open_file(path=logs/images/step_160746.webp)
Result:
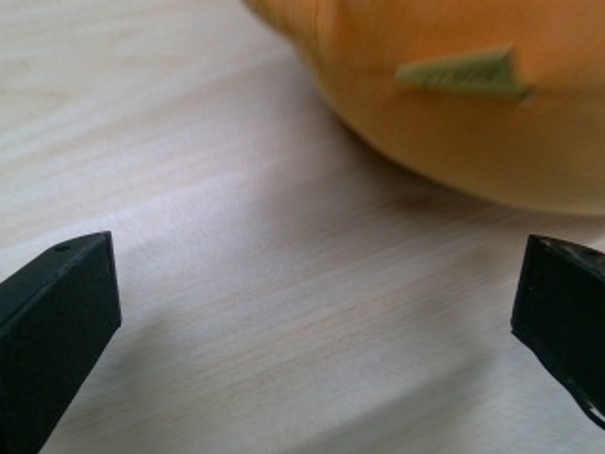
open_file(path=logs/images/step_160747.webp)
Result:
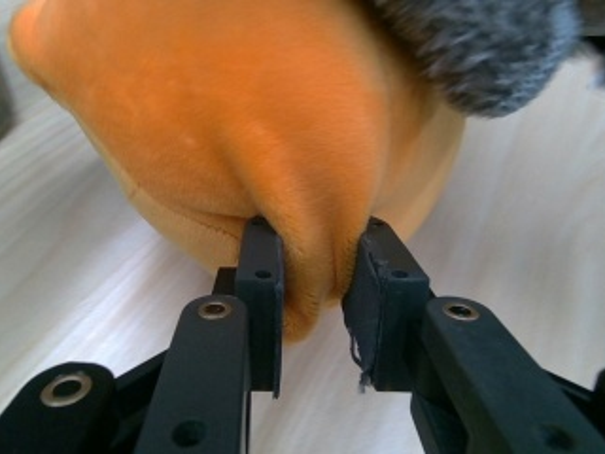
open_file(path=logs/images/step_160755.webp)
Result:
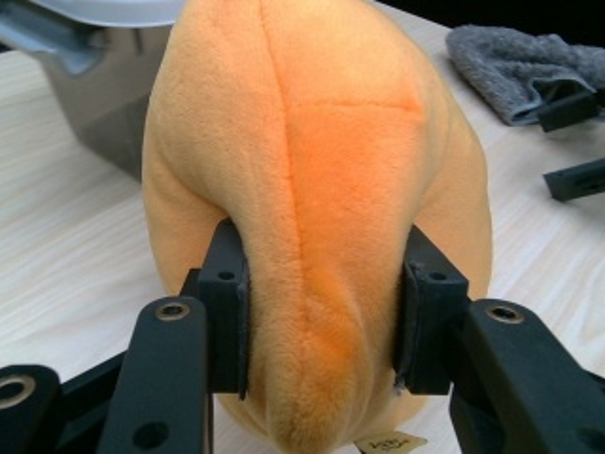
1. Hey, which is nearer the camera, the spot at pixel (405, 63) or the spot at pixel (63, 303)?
spot at pixel (405, 63)
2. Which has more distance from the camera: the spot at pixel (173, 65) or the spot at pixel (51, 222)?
spot at pixel (51, 222)
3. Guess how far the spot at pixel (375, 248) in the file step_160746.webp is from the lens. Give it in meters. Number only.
0.120
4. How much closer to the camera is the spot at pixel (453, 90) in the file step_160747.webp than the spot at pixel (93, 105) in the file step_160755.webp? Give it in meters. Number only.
0.170
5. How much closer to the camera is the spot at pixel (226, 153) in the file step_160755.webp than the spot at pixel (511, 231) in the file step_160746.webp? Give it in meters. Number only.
0.041
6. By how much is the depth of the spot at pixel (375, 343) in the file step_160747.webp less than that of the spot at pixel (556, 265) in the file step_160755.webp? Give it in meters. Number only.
0.197
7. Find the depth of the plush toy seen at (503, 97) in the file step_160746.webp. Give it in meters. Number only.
0.068
